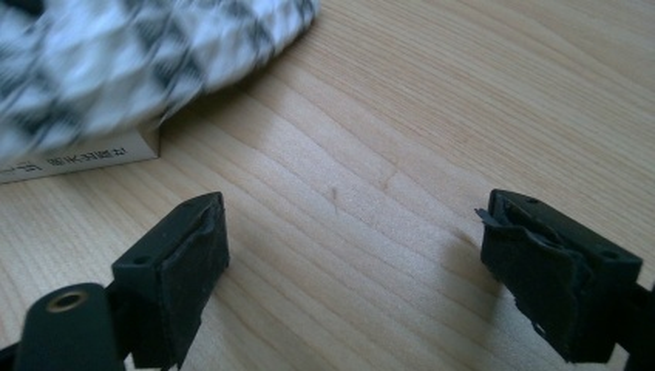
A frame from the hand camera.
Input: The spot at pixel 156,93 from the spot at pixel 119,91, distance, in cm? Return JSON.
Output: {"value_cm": 1.0}
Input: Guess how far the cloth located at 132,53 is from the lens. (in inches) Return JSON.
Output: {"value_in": 3.7}
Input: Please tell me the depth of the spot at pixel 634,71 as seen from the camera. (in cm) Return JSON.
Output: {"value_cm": 14.2}
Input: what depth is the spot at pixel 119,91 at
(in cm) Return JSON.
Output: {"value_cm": 9.3}
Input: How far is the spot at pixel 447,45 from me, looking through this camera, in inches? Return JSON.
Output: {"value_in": 5.9}
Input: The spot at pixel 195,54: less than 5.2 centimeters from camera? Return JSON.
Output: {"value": false}
